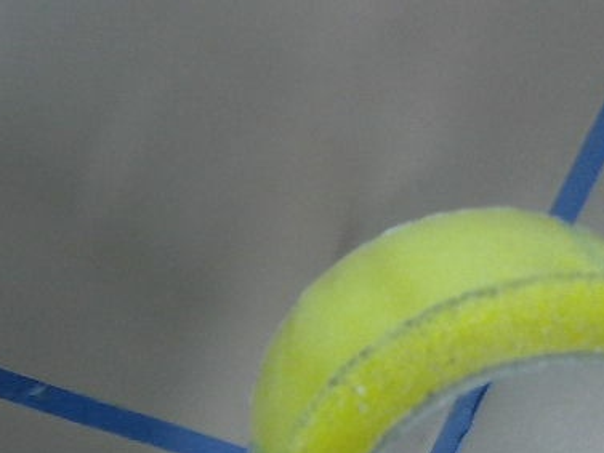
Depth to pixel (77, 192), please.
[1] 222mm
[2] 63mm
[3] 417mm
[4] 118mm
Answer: [1] 222mm
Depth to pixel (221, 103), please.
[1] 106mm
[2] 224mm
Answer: [2] 224mm
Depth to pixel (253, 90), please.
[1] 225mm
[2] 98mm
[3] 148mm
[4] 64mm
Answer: [1] 225mm
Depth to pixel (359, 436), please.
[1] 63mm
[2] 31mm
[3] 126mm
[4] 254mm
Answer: [3] 126mm
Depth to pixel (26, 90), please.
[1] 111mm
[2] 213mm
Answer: [2] 213mm
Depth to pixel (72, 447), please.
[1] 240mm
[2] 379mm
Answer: [1] 240mm
